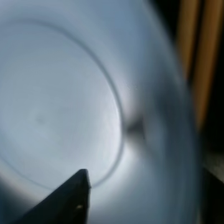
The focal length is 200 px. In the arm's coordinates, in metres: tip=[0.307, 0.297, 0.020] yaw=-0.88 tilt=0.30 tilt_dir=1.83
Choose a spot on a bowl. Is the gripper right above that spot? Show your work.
Bowl: pixel (50, 106)
Going straight down, the gripper lands at: (151, 160)
Error right in the picture ≈ -0.065 m
Error up in the picture ≈ 0.027 m
Picture right, in the arm's axes = (cos(yaw), sin(yaw)) = (cos(-0.88), sin(-0.88)) = (0.637, -0.771)
Picture up, in the arm's axes = (-sin(yaw), cos(yaw)) = (0.771, 0.637)
Move = error right * picture right + error up * picture up = -0.065 * (0.637, -0.771) + 0.027 * (0.771, 0.637) = (-0.021, 0.067) m
Target = tip + move = (0.307, 0.297) + (-0.021, 0.067) = (0.286, 0.364) m
Distance to move = sqrt((-0.021)^2 + 0.067^2) = 0.070 m
Lined up (within 0.02 m)? 0.070 >= 0.02, so no
